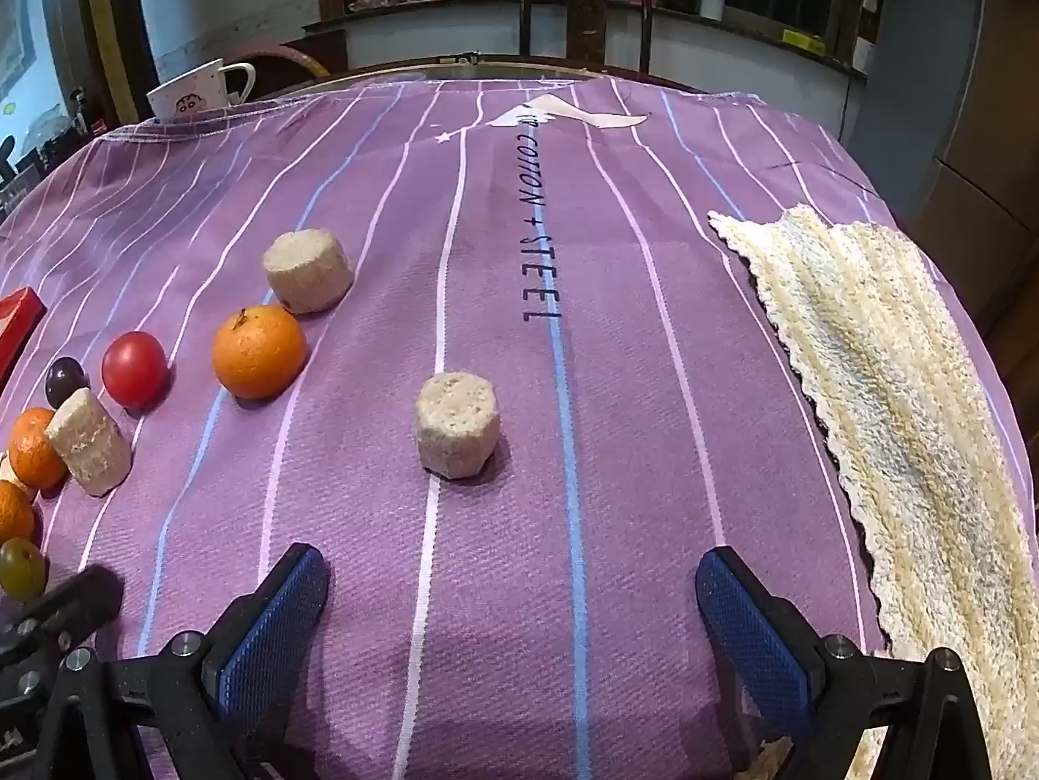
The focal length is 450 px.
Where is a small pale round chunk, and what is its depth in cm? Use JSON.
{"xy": [458, 420], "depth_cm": 10.9}
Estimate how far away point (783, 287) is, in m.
0.17
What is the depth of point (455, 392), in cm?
11.4
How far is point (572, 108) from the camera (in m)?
0.29
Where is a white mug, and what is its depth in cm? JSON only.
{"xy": [186, 100], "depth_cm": 30.5}
